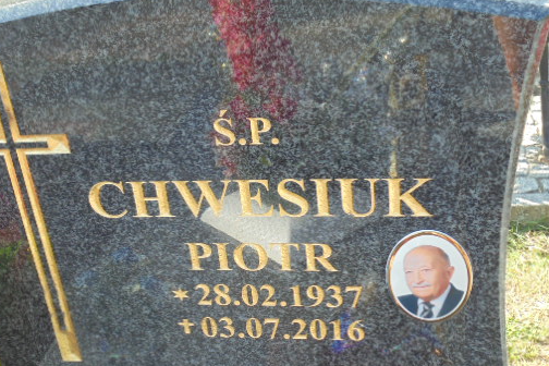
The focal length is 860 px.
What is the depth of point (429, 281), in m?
0.901
